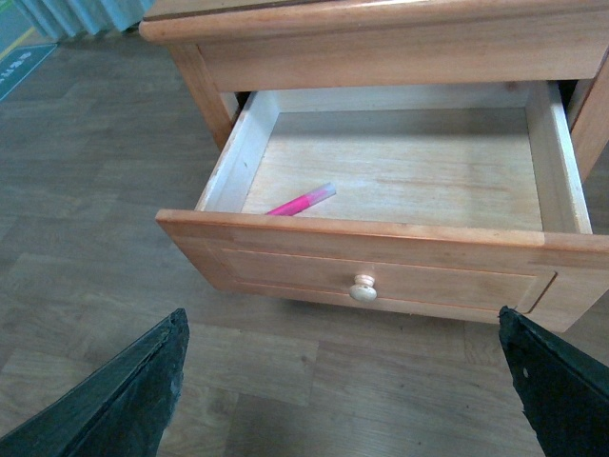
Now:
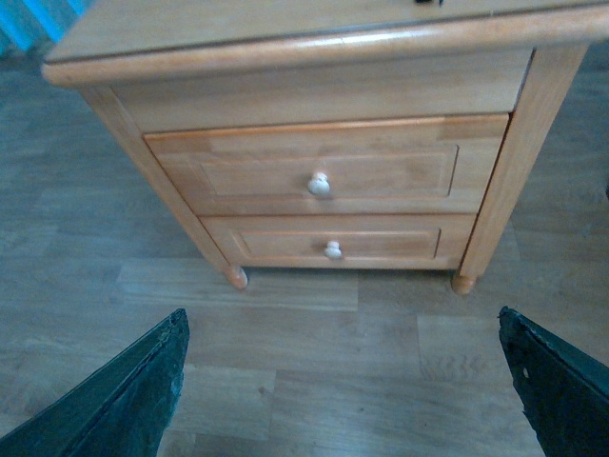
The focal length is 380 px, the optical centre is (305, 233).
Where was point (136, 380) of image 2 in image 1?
on the gripper
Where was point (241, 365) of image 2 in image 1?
[285, 333]
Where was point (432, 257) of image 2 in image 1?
hidden
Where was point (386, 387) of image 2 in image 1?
[429, 367]
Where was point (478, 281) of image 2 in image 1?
hidden
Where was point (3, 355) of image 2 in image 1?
[66, 307]
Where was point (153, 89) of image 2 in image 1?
[237, 47]
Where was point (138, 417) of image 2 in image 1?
on the gripper
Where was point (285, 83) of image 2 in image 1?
[365, 43]
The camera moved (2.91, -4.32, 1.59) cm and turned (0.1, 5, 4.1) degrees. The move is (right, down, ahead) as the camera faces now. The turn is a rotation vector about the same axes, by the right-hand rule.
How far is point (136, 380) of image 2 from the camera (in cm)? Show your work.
In image 1: it moves with the camera, so can't triangulate
Depth by eye ≈ 7.3 cm
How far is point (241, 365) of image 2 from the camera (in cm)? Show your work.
In image 1: (285, 333)
Lens distortion: small
With the camera's turn undone = (285, 333) rotated by (-0.1, -5, -4.1) degrees = (259, 337)
Parallax in y = 337 - 365 = -28 px
Pixels from centre = 337 - 233 = 104 px
Depth = (focal length * move down - pixels from centre * move ahead) / parallax = (380 * (-4.32) - 104 * 1.59) / (-28) = (-1641.6 - 165.36) / (-28) = -1806.96 / (-28) = 64.5 cm
